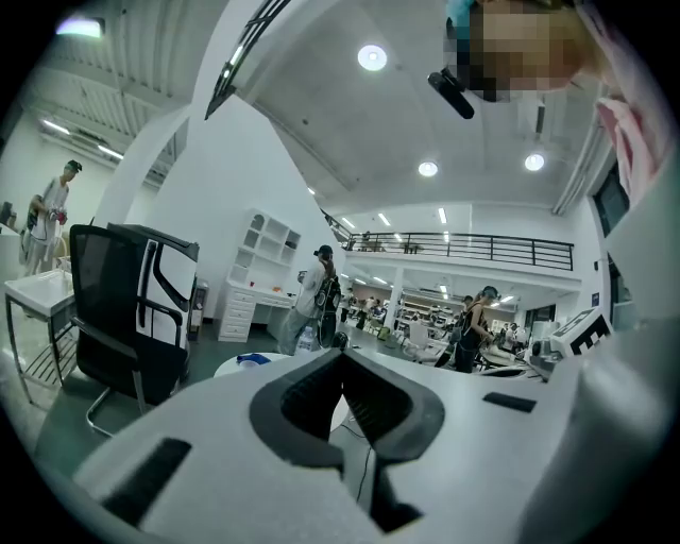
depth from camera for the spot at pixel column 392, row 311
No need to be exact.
About 468 centimeters
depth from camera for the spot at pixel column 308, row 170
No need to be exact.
About 617 centimeters
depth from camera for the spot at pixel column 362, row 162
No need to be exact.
About 541 centimeters
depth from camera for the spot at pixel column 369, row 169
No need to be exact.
About 565 centimeters
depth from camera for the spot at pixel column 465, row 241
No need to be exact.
About 436 centimeters
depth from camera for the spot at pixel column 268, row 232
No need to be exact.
About 243 centimeters
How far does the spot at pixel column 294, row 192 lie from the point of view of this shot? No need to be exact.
About 281 centimeters
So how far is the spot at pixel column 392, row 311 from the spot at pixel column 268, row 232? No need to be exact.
About 404 centimeters
